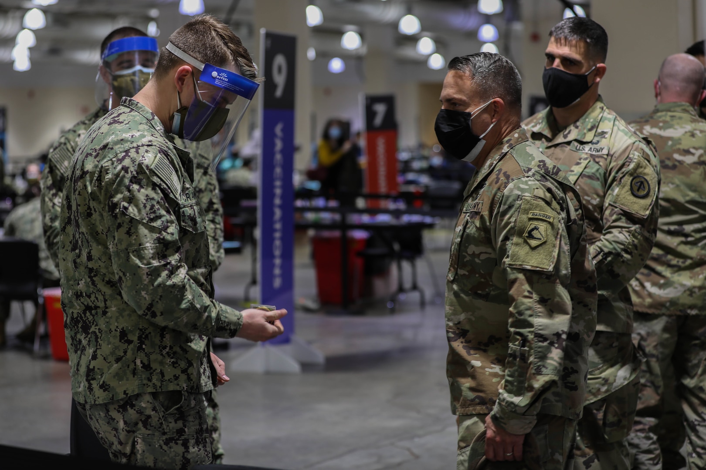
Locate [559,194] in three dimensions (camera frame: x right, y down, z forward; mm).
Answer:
(487, -96, 1792)

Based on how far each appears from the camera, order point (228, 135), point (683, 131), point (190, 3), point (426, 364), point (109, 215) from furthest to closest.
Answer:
1. point (190, 3)
2. point (426, 364)
3. point (683, 131)
4. point (228, 135)
5. point (109, 215)

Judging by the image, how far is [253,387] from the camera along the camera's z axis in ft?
16.0

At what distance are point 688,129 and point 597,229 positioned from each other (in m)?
0.84

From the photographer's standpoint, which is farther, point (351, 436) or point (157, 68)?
point (351, 436)

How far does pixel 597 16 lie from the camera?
434cm

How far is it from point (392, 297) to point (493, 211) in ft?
19.6

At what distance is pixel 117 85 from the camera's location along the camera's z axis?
2.83 m

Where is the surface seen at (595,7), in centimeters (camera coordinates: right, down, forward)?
(139, -131, 439)

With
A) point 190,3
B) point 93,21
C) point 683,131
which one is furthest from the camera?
point 93,21

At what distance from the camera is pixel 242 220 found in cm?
757

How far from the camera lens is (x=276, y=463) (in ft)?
11.6

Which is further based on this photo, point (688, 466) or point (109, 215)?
point (688, 466)

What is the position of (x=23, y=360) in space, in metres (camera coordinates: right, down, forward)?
(-2.46, 0.94, 5.69)

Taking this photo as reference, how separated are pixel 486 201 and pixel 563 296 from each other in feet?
0.94

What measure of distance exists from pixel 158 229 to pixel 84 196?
201 millimetres

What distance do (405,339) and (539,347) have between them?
4604 mm

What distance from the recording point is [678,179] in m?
2.90

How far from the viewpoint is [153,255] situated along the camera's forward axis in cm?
156

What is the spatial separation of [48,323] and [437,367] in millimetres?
3184

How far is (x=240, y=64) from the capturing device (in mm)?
1741

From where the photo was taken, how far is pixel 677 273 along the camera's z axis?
9.46ft

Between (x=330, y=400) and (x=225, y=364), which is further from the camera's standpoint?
(x=225, y=364)
